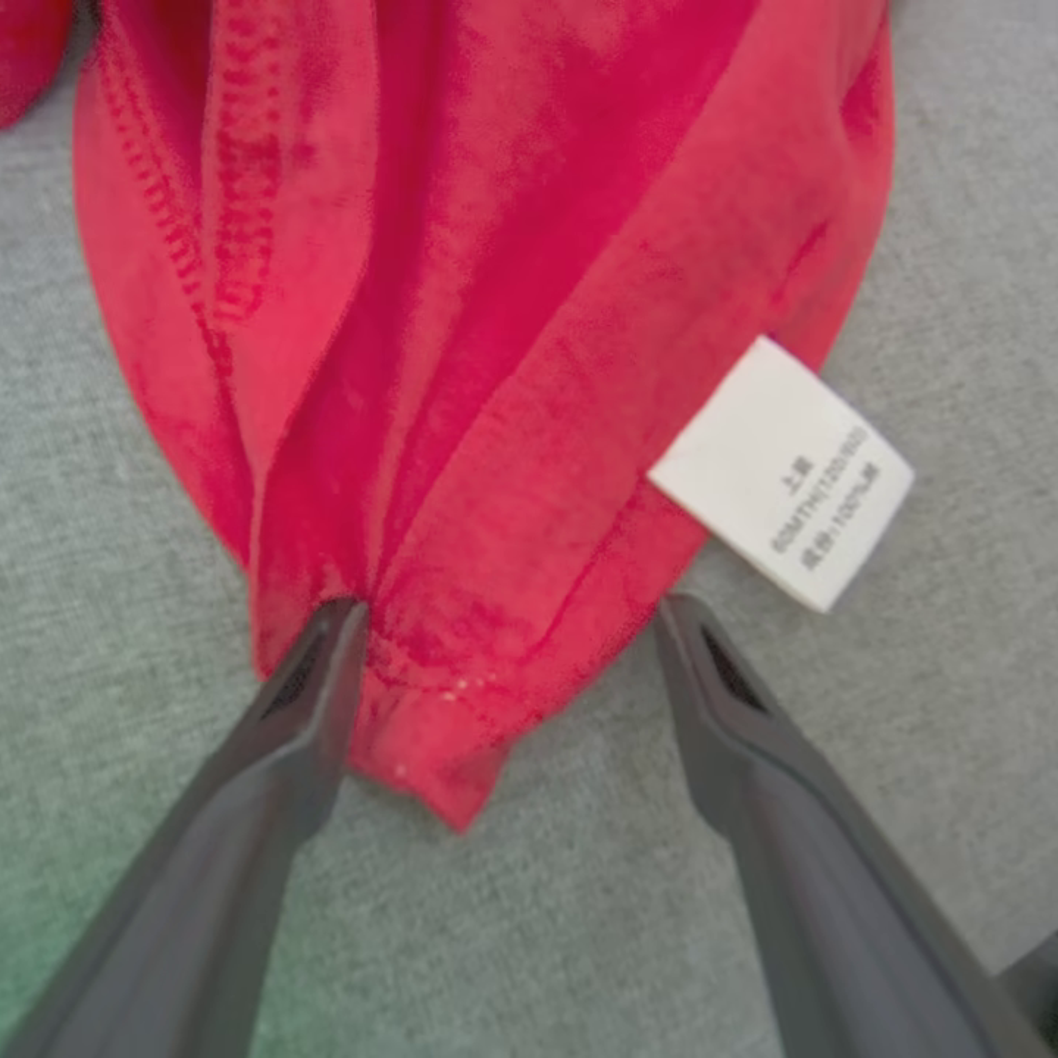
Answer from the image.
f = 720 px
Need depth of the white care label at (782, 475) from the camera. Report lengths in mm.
112 millimetres.
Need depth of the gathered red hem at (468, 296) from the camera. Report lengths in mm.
109 millimetres.
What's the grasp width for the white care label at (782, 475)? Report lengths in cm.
3.6 centimetres.
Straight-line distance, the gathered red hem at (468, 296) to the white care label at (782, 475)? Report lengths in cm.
5.6 centimetres.
